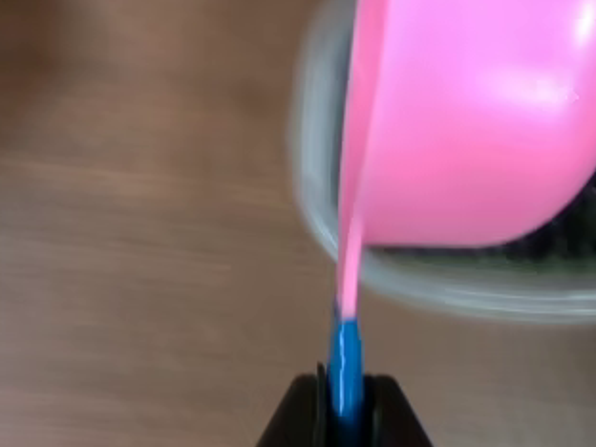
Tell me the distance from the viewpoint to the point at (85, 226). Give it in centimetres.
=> Estimated at 27.0 cm.
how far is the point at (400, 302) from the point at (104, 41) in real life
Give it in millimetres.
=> Estimated: 174 mm.
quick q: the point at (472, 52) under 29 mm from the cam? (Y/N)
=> N
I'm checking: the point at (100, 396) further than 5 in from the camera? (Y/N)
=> Y
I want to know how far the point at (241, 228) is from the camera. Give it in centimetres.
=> Maybe 27.6 cm.
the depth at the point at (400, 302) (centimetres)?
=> The point at (400, 302) sits about 28.5 cm away.
